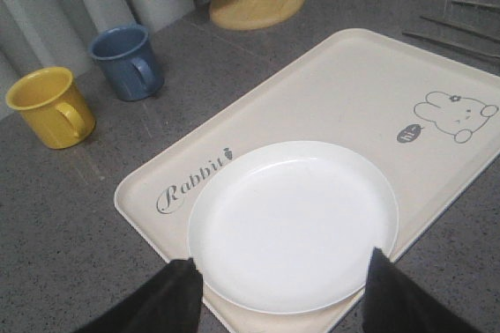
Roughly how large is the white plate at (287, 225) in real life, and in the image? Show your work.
Physical size ≈ 18.0 cm
Opposite edges: (189, 227), (397, 227)
Apparent size = 397 - 189 = 208 px
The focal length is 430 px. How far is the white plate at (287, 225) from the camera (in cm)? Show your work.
Depth = focal length * physical size / apparent size = 430 * 18.0 / 208 = 37.2 cm
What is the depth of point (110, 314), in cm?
8.6
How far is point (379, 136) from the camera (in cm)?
44.8
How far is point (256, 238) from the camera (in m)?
0.385
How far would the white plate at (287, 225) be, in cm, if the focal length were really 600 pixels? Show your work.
Depth = focal length * physical size / apparent size = 600 * 18.0 / 208 = 51.9 cm
